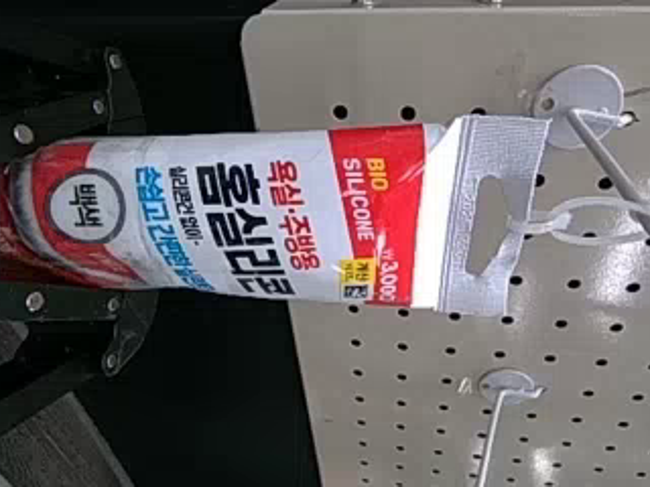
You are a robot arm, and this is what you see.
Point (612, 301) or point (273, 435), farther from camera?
point (273, 435)
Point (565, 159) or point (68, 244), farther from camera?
point (565, 159)
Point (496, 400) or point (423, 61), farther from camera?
point (496, 400)
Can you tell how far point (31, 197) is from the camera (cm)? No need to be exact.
10
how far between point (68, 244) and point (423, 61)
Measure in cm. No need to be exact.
14
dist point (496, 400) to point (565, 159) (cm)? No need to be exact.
16
